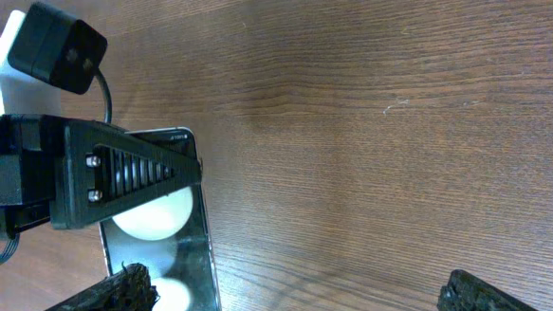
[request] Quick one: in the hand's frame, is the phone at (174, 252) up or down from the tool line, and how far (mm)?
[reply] 76 down
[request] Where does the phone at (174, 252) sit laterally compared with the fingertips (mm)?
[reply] 93 to the left
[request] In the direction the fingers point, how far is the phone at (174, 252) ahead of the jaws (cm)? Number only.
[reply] 10.5
